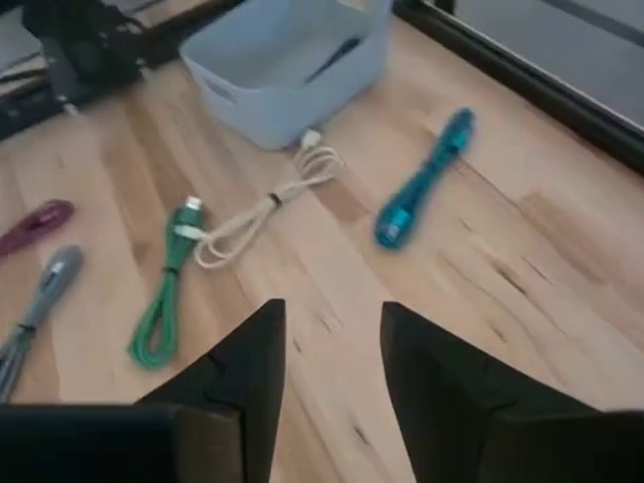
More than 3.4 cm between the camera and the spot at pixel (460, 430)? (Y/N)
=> Y
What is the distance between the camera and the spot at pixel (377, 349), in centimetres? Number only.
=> 32.0
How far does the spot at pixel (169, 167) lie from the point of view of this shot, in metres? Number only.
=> 0.457
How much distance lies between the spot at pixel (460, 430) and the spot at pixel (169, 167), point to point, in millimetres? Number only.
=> 443
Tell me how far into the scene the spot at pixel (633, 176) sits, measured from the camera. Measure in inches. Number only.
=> 14.7
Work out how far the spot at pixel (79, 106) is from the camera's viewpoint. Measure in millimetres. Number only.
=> 546
